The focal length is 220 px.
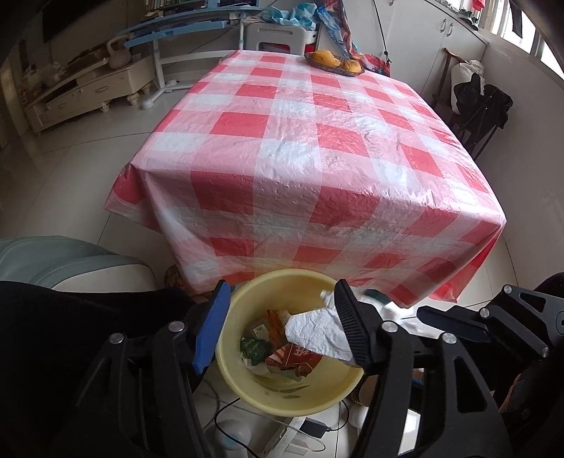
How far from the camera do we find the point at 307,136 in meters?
0.212

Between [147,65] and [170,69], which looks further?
[170,69]

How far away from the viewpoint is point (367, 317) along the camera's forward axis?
0.267 ft

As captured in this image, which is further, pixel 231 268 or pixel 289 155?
pixel 231 268

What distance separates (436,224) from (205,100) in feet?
1.079

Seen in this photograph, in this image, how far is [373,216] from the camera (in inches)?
7.82

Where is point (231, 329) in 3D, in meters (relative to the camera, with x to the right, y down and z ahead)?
(-0.077, 0.155, 0.305)

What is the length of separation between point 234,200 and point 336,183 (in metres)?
0.093

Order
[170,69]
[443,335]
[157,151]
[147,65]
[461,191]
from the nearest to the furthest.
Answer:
[443,335] → [157,151] → [461,191] → [147,65] → [170,69]

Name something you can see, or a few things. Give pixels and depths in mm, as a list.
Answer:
- yellow basin [310, 398]: 251 mm
- fruit plate [335, 63]: 370 mm
- checked worktop [317, 159]: 191 mm

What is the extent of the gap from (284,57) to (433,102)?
135.1 cm

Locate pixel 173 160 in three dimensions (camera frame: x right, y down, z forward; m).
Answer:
(-0.096, -0.062, 0.172)

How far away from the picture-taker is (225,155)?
0.589 ft

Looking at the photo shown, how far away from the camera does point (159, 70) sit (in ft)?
3.286

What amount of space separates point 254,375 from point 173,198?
0.372 metres

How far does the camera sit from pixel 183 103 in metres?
0.234

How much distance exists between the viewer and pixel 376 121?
0.262 meters

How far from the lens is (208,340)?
0.077m
